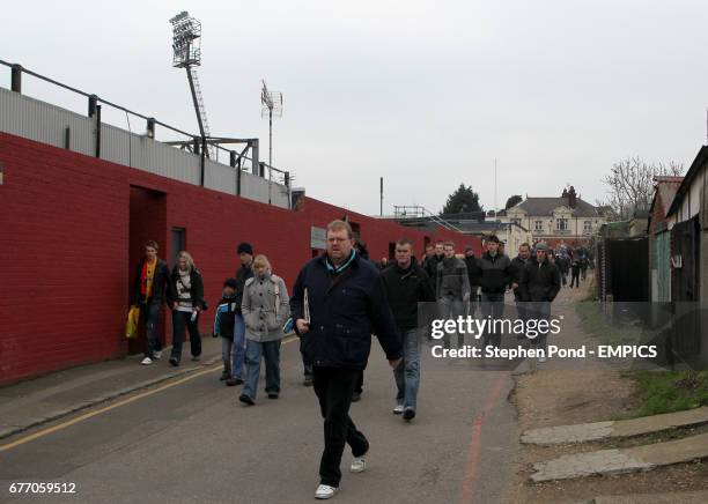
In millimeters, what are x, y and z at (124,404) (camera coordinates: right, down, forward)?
(-2757, 1827, 9391)

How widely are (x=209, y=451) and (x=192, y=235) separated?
9252 mm

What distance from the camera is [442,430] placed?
306 inches

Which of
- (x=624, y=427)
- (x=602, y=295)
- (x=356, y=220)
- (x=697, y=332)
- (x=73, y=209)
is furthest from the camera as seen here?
(x=356, y=220)

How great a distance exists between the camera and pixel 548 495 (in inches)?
219

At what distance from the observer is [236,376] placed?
10523 millimetres

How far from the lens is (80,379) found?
1069 centimetres

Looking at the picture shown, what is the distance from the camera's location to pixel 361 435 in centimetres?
628

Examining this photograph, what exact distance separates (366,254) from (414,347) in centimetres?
226

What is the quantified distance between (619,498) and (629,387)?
4005 mm

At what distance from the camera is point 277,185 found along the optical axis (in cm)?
2481

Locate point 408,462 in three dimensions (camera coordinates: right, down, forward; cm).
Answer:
(46, 177, 656)

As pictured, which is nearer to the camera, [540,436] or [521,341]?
[540,436]

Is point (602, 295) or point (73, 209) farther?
point (602, 295)

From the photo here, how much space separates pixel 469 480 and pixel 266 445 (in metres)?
2.05

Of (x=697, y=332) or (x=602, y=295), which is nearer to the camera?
(x=697, y=332)

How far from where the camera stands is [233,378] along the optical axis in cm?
1048

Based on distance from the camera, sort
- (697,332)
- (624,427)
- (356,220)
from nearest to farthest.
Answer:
(624,427) < (697,332) < (356,220)

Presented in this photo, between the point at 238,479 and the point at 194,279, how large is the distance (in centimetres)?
648

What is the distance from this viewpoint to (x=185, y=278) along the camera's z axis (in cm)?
1224

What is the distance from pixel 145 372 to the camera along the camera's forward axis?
11.4m

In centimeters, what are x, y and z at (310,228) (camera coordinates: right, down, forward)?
(-135, -74, 2441)

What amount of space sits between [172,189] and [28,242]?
4667 mm
